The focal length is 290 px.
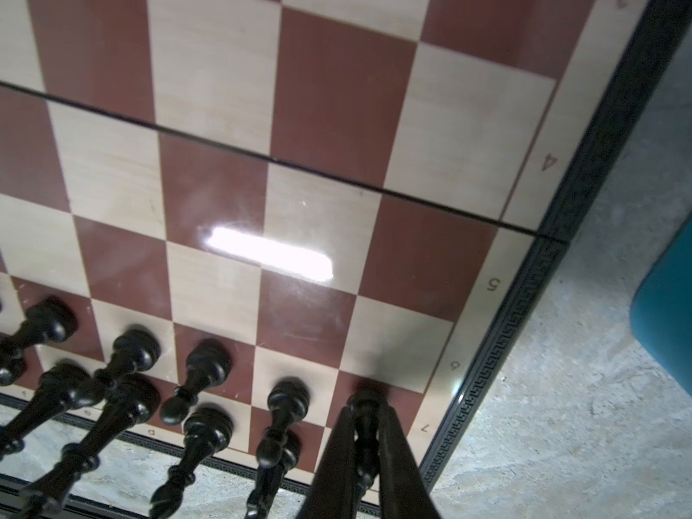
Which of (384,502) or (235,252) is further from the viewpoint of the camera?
(235,252)

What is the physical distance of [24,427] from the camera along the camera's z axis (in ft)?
0.383

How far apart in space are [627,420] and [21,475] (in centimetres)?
36.9

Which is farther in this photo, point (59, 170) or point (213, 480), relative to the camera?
point (213, 480)

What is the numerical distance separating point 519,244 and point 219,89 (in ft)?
0.280

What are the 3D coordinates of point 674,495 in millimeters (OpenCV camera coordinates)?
(150, 101, 124)

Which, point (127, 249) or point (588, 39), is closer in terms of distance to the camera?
point (588, 39)

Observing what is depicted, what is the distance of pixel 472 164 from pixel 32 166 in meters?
0.126

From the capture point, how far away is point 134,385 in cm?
12.5

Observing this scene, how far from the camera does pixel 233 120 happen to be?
0.076 meters

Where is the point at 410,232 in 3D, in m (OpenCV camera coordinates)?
(0.018, -0.007, 0.080)

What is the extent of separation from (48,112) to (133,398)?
9.7 centimetres

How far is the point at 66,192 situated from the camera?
0.311 feet

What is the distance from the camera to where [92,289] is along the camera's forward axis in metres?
0.111

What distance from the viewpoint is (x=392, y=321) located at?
0.093 m

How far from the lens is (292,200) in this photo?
0.082 metres

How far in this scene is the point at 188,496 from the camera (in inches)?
7.82
